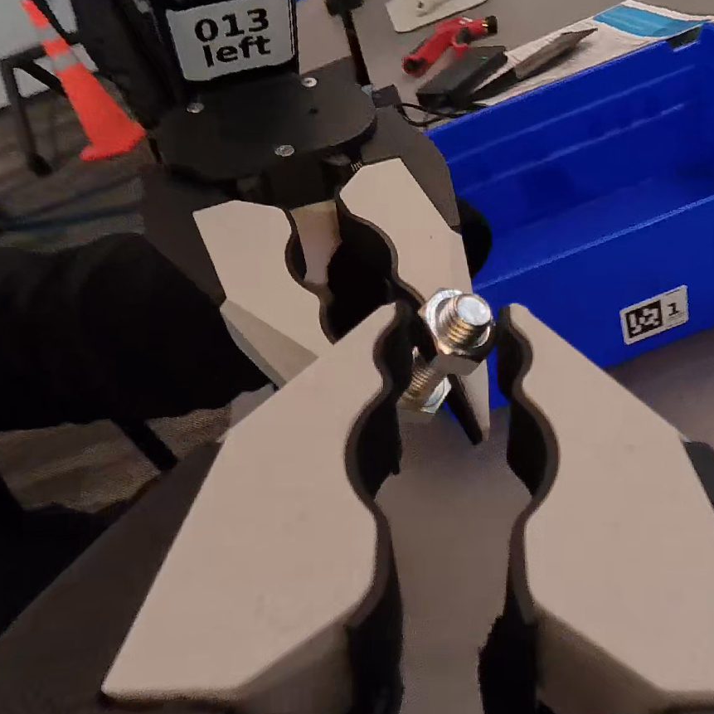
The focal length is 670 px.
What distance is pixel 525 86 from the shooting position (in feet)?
2.505

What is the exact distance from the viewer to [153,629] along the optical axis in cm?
7.1

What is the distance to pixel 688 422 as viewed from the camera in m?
0.348

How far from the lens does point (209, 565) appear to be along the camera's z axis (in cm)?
7.8

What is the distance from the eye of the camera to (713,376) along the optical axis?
1.192 ft

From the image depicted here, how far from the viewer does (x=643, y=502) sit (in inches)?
3.12

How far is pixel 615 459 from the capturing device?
0.087 meters

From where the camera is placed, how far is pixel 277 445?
9.6cm

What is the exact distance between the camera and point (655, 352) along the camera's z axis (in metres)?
0.394
